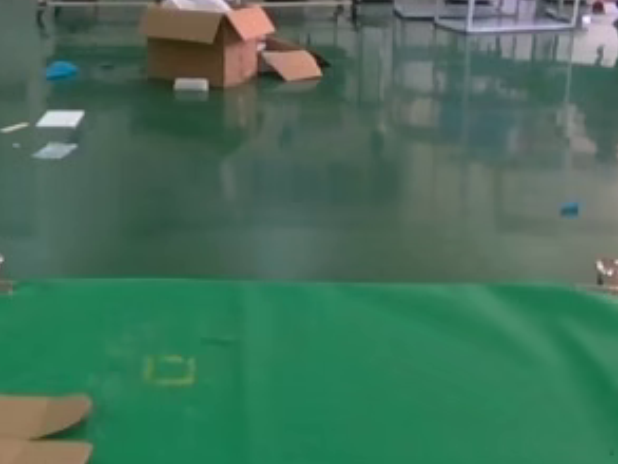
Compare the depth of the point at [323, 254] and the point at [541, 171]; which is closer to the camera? the point at [323, 254]
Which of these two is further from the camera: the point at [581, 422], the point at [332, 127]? the point at [332, 127]
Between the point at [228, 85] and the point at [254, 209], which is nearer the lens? the point at [254, 209]
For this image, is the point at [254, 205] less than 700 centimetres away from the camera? yes
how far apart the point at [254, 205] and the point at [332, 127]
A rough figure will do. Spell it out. one hundred eight centimetres
